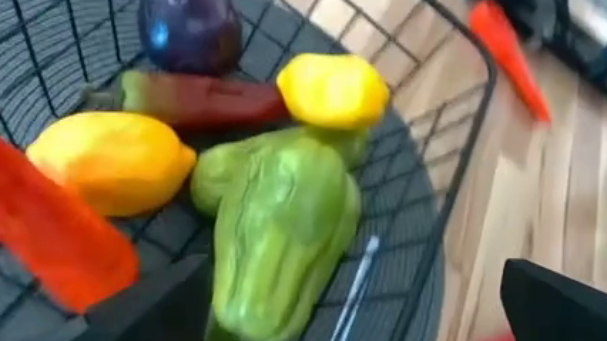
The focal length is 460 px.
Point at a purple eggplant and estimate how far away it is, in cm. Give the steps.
Pixel: (191, 27)
Opposite edges: (138, 23), (240, 23)
Span in the image = 240 - 138 = 102 px
Physical span ≈ 6.1 cm
Distance = focal length × physical span / span in the image = 460 × 6.1 / 102 = 27.5 cm
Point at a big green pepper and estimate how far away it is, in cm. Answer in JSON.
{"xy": [281, 230], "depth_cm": 20.9}
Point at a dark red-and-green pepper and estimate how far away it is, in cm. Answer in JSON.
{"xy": [201, 97], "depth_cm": 27.9}
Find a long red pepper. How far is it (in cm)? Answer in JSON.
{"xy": [2, 187], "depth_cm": 18.1}
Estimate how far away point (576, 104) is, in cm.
54.2
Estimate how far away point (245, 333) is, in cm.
20.0
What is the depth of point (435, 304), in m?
0.34
